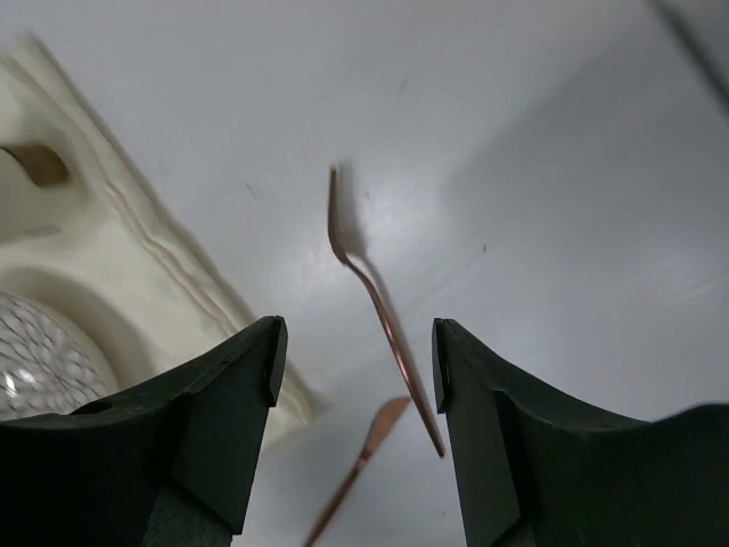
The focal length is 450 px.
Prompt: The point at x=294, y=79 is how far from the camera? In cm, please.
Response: I'd say 27.8 centimetres.

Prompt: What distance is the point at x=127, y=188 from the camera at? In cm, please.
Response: It's roughly 33.7 centimetres from the lens.

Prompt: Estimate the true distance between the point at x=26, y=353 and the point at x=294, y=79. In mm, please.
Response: I'd say 377 millimetres.

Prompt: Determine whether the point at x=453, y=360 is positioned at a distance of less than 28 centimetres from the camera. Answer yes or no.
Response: yes

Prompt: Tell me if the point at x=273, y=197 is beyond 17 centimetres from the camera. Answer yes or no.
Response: yes

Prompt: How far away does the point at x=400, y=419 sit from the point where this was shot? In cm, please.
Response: Looks like 32.9 centimetres.

